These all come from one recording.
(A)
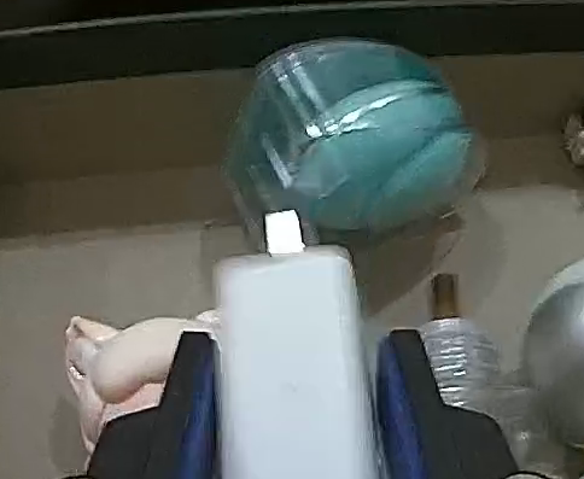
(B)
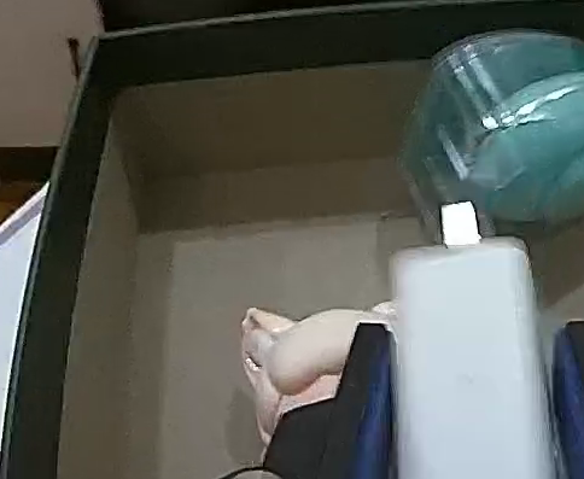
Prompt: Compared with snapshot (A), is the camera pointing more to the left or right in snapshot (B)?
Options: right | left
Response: left

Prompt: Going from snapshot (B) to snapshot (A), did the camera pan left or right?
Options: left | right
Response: right

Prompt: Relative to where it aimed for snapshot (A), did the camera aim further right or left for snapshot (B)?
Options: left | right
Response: left

